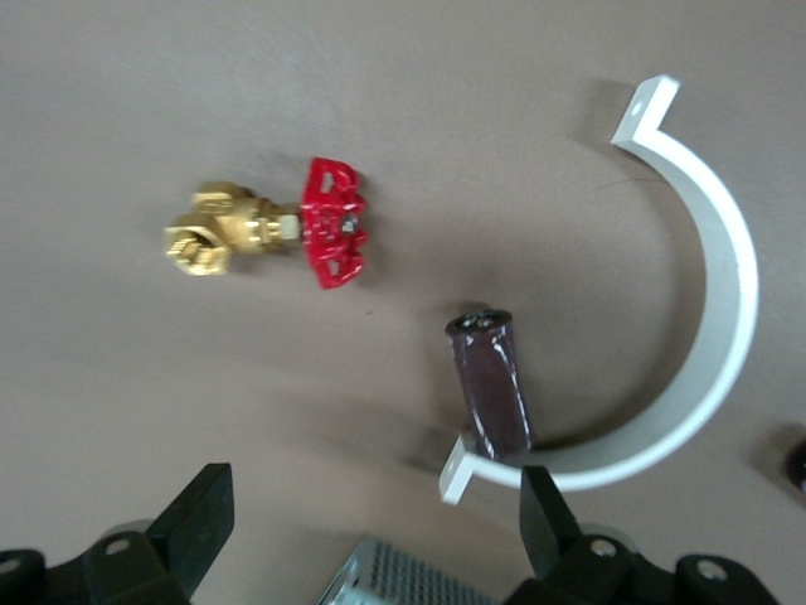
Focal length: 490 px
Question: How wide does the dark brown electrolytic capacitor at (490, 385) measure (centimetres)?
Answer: 2.4 cm

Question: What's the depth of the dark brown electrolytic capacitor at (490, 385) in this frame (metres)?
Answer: 0.213 m

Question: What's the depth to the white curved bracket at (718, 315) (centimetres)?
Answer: 21.4 cm

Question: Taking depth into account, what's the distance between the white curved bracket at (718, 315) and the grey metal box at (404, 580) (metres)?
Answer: 0.196 m

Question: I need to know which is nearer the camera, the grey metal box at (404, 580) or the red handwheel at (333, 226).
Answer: the red handwheel

